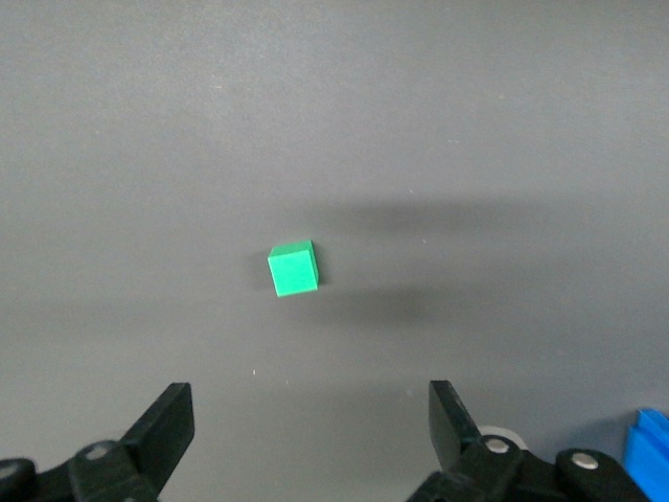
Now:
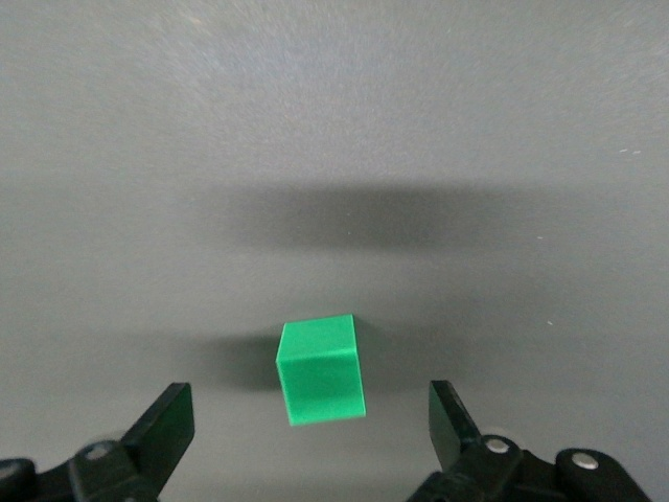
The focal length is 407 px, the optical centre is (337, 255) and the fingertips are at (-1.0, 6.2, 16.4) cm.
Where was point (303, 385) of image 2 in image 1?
[285, 273]
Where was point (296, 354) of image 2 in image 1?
[280, 254]
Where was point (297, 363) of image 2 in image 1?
[281, 259]
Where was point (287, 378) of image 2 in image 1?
[276, 268]
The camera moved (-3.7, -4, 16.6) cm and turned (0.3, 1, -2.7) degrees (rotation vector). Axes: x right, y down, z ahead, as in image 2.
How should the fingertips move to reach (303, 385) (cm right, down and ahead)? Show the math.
Match in image 1: (285, 273)
Lens distortion: small
Without the rotation = (285, 273) rotated by (-0.3, -1, 2.7) degrees = (277, 273)
Shift in y = 273 - 385 = -112 px
Pixels from centre = 273 - 255 = 18 px
Depth = (focal length * move down - pixels from centre * move ahead) / shift = (407 * (-4) - 18 * 16.6) / (-112) = (-1628 - 298.8) / (-112) = -1926.8 / (-112) = 17.2 cm
Right of the camera = (x - centre x) * depth / focal length = (303 - 337) * 17.2 / 407 = -1.4 cm
Down from the camera = (y - centre y) * depth / focal length = (385 - 255) * 17.2 / 407 = 5.5 cm
From the fingertips = (right, down, depth) - fingertips = (-1.4, 5.5, 17.2) - (-1.0, 6.2, 16.4) = (-0.4, -0.7, 0.8) cm
Would closing now pinch that exact spot? maybe
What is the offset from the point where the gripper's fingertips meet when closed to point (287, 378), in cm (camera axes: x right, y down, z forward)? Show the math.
Match in image 1: (276, 268)
Lens distortion: small
Without the rotation = (276, 268) rotated by (-0.3, -1, 2.7) degrees = (268, 267)
Shift in y = 267 - 378 = -111 px
Pixels from centre = 267 - 255 = 12 px
Depth = (focal length * move down - pixels from centre * move ahead) / shift = (407 * (-4) - 12 * 16.6) / (-111) = (-1628 - 199.2) / (-111) = -1827.2 / (-111) = 16.5 cm
Right of the camera = (x - centre x) * depth / focal length = (287 - 337) * 16.5 / 407 = -2.0 cm
Down from the camera = (y - centre y) * depth / focal length = (378 - 255) * 16.5 / 407 = 5.0 cm
From the fingertips = (right, down, depth) - fingertips = (-2.0, 5.0, 16.5) - (-1.0, 6.2, 16.4) = (-1.0, -1.2, 0.1) cm
Would closing now pinch that exact spot? maybe
